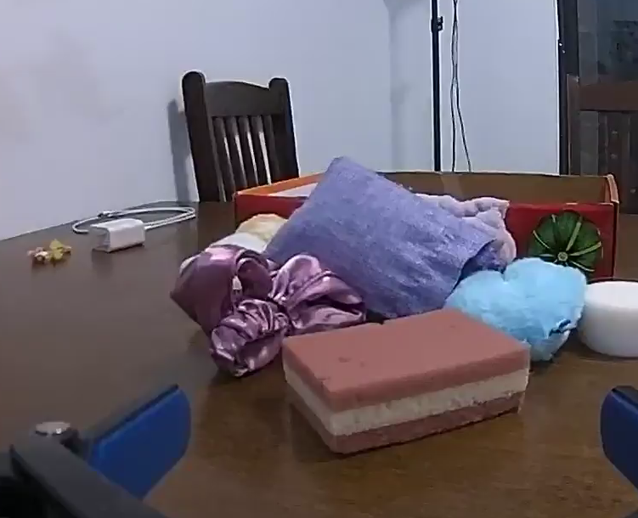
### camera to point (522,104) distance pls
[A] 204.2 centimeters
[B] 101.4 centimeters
[A]

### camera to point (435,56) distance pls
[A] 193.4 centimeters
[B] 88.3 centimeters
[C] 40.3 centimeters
[A]

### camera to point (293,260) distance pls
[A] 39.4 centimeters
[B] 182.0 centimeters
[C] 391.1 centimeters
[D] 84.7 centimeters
[A]

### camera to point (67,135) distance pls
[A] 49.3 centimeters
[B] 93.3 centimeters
[B]

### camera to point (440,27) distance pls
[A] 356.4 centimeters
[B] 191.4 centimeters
[B]

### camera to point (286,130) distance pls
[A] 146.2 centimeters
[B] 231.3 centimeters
[A]

